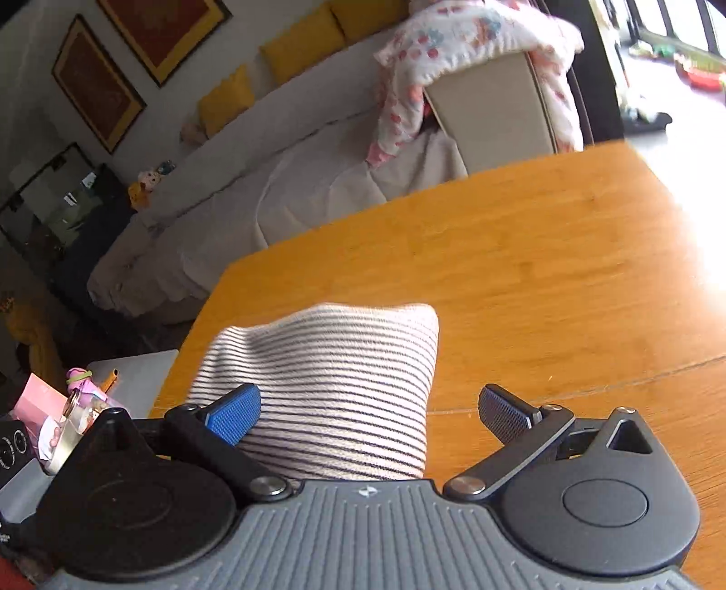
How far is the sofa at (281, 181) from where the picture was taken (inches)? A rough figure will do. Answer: 40 in
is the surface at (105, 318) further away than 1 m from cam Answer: yes
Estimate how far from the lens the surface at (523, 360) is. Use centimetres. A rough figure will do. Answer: 18 cm
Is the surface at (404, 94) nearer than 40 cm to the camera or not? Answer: no
